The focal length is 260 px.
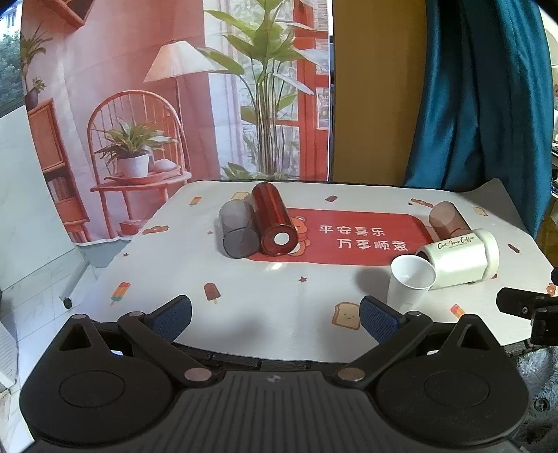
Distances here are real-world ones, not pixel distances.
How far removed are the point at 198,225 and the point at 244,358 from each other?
322 millimetres

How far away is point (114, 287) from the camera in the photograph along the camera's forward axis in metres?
0.382

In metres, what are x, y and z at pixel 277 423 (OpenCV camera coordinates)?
(0.000, 0.039, 0.044)

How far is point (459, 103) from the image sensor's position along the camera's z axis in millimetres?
455

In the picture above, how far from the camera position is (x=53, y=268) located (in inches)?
44.52

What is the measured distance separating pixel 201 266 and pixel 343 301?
0.237 m

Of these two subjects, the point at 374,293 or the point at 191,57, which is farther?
the point at 191,57

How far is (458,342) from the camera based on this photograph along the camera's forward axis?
6.4 centimetres

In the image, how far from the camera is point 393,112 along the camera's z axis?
0.612 metres

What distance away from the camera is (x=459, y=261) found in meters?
0.313

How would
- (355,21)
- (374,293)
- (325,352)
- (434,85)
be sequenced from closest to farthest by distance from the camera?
(325,352) → (374,293) → (434,85) → (355,21)

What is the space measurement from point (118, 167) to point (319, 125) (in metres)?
0.743

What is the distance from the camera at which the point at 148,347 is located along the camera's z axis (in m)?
0.068

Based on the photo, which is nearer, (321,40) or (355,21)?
(355,21)

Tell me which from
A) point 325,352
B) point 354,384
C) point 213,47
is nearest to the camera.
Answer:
point 354,384

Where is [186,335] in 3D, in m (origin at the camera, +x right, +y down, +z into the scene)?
(-0.118, 0.133, 0.315)

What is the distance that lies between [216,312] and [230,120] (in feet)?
2.130

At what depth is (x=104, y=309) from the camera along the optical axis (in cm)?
34.2

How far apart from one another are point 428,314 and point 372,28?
0.716m

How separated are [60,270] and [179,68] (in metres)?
1.282

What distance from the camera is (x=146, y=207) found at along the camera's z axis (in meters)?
0.935

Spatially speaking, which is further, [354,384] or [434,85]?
[434,85]

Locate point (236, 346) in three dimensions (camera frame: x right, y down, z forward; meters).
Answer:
(-0.048, 0.139, 0.303)
